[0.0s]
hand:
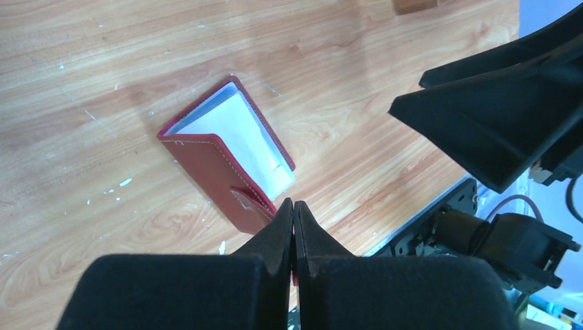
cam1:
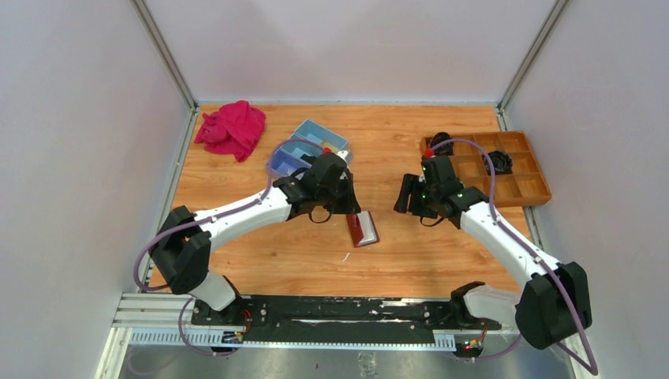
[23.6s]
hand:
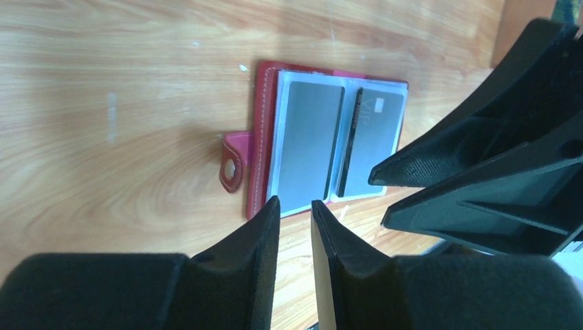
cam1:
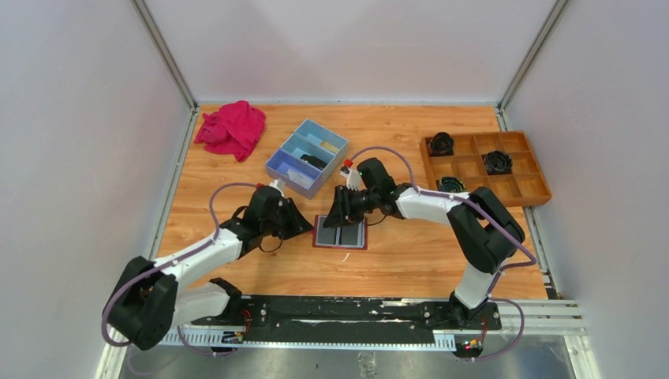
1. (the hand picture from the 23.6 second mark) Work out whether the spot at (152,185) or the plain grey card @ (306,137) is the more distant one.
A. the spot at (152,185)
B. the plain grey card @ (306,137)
B. the plain grey card @ (306,137)
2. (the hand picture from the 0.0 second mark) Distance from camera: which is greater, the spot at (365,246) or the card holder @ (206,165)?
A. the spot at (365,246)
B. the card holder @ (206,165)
A. the spot at (365,246)
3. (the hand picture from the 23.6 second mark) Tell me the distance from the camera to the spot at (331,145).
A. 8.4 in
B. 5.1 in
A. 8.4 in
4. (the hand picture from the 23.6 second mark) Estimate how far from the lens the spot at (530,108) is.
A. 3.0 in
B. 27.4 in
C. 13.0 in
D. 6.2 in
D. 6.2 in
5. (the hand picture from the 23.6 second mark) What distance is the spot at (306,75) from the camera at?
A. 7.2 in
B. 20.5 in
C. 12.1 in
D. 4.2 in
A. 7.2 in
